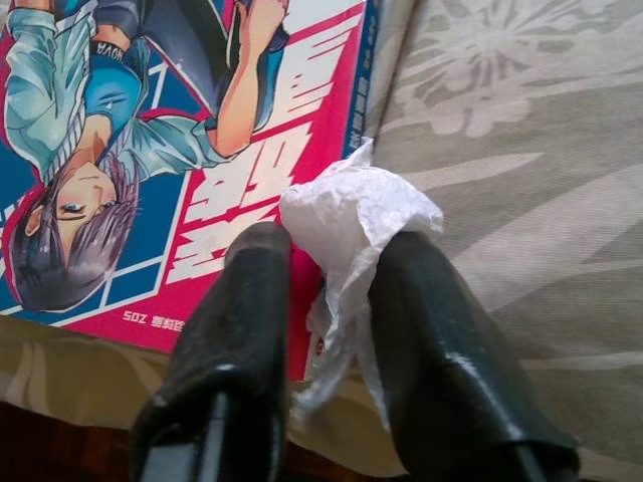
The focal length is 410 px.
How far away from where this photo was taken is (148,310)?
0.389 ft

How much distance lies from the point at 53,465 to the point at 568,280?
0.98 meters

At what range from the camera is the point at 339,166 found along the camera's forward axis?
0.352 feet

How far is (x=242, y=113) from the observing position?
0.12m

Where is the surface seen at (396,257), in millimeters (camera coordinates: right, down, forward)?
(16, 5, 88)

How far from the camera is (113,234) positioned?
129mm

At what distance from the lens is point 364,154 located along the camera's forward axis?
109mm

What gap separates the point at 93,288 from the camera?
12.6 centimetres

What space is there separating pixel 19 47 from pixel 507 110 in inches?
7.09

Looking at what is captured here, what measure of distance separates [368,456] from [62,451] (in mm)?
888

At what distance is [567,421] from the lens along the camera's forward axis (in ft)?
0.32

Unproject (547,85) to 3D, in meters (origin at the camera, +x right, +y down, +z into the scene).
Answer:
(0.058, -0.039, 0.104)

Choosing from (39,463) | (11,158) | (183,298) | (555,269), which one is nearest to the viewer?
(555,269)

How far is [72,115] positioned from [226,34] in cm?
6.4

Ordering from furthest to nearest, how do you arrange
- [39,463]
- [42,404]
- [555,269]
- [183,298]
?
[39,463] → [42,404] → [183,298] → [555,269]

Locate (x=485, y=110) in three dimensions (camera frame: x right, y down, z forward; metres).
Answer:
(0.044, -0.033, 0.107)

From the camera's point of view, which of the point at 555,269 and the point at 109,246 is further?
the point at 109,246

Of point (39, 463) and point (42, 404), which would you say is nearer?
point (42, 404)

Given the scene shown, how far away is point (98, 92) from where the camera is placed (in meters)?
0.14

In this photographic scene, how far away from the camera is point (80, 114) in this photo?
0.474 feet

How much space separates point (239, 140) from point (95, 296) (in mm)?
66

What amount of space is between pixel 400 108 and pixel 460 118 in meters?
0.02

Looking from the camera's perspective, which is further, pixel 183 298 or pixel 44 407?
pixel 44 407
